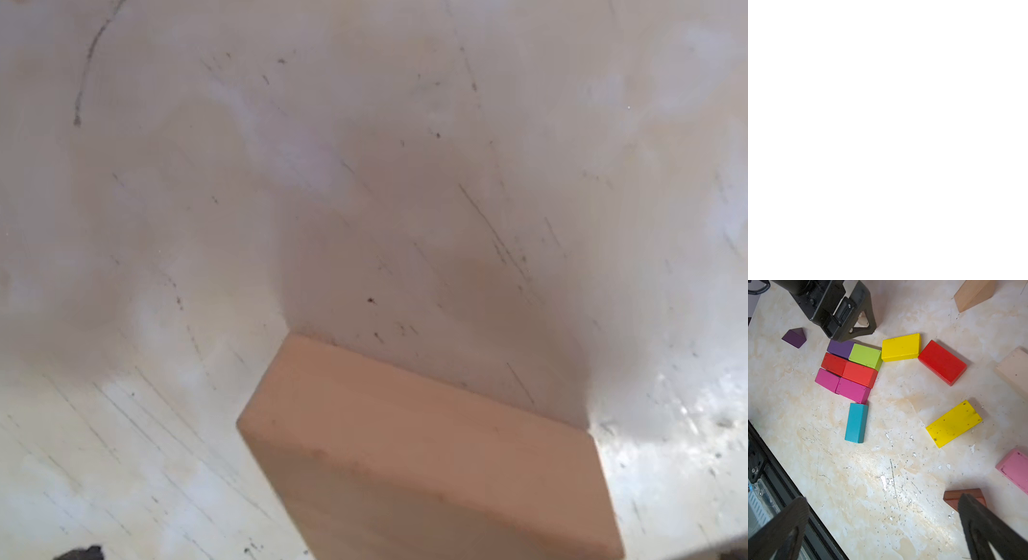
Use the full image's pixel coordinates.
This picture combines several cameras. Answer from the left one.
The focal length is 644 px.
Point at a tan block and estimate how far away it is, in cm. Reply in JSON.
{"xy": [429, 482], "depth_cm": 9.3}
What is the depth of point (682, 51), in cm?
9.9
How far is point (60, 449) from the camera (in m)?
0.13
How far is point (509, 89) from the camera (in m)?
0.10
